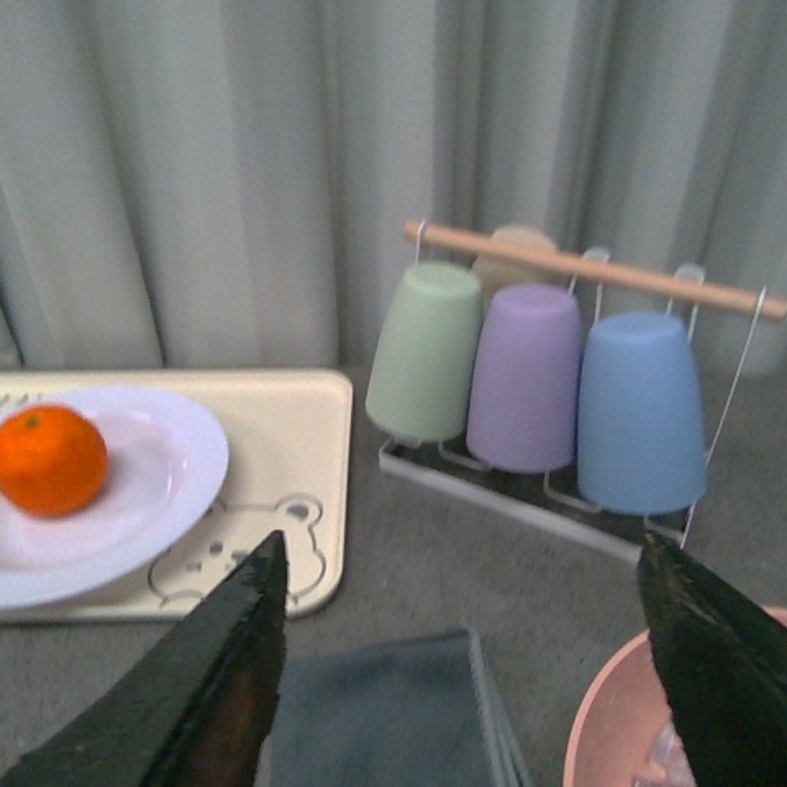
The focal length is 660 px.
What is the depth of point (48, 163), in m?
0.52
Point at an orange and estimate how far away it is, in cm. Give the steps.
Pixel: (46, 451)
Edges: (6, 418), (90, 501)
Size in the image = √((90 − 6)² + (501 − 418)²) = 118 px
Actual size ≈ 8.1 cm
Depth = focal length × actual size / size in the image = 660 × 8.1 / 118 = 45.3 cm
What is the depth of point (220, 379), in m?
0.63
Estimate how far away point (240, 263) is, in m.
0.58
